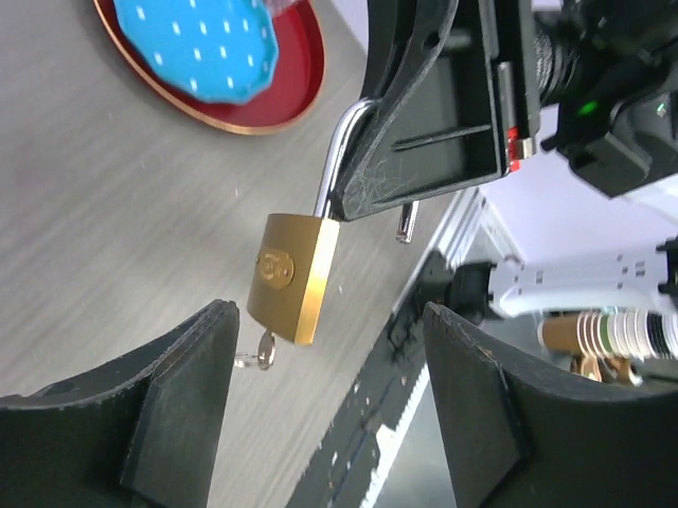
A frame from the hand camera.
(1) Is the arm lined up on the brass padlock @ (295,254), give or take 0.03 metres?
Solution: Yes
